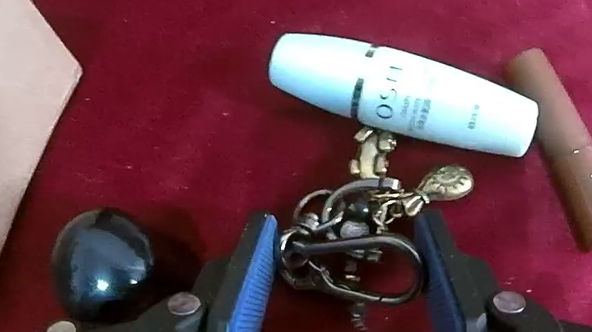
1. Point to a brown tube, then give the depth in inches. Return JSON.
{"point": [570, 147], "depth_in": 5.0}
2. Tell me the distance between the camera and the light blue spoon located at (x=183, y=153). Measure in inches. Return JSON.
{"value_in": null}
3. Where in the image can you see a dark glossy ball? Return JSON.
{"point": [103, 266]}
